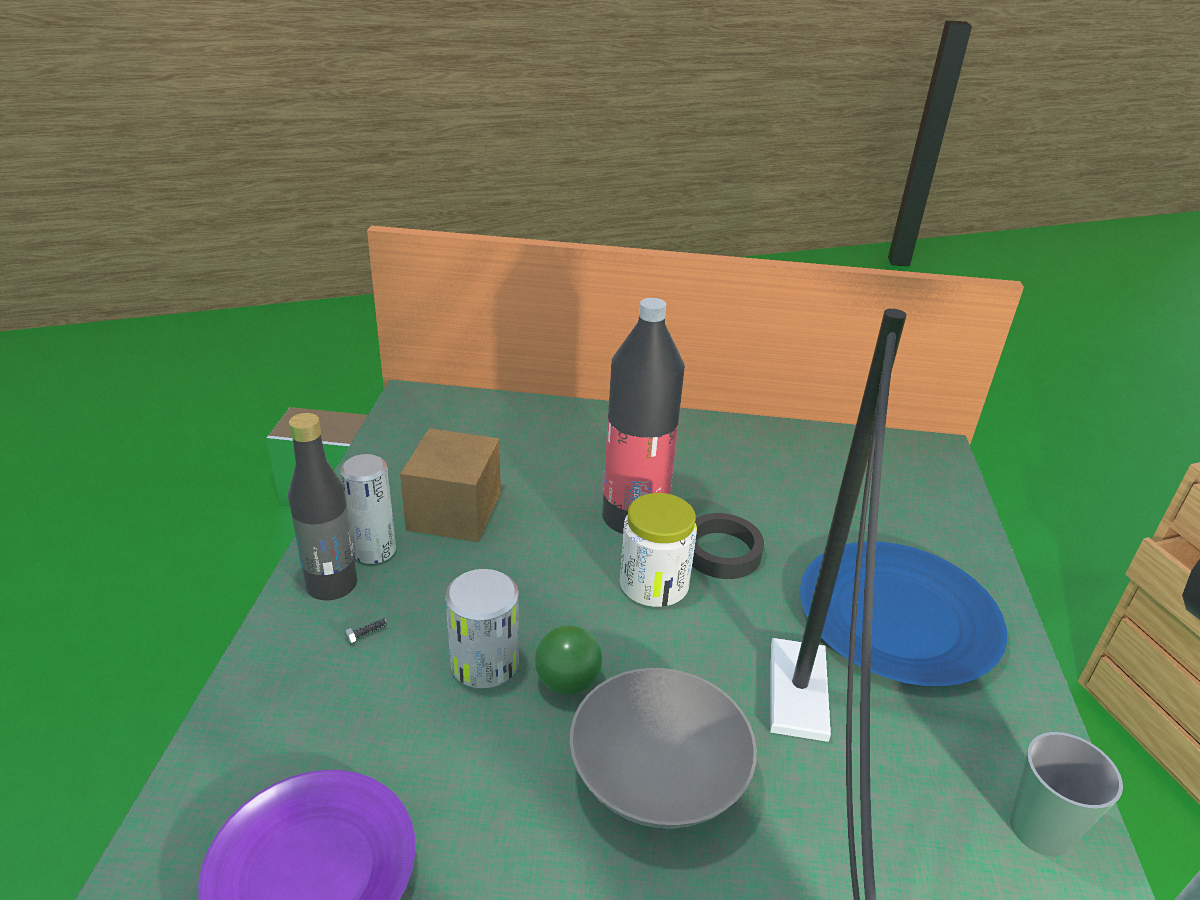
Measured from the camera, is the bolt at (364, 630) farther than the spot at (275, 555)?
no
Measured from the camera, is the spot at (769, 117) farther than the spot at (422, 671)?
yes
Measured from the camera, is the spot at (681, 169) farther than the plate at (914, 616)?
yes
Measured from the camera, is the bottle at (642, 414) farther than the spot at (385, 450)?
no
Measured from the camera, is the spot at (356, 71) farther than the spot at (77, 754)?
yes
